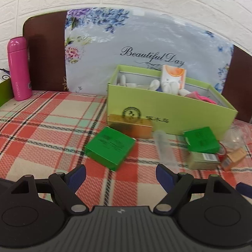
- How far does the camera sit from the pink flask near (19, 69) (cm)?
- 30.1 cm
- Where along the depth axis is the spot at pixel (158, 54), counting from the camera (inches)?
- 13.3 in
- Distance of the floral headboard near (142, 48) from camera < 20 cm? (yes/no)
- No
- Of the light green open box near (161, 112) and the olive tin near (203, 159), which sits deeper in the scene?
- The light green open box
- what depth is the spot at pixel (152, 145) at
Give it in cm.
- 26.0 cm
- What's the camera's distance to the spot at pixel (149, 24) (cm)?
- 29.3 cm
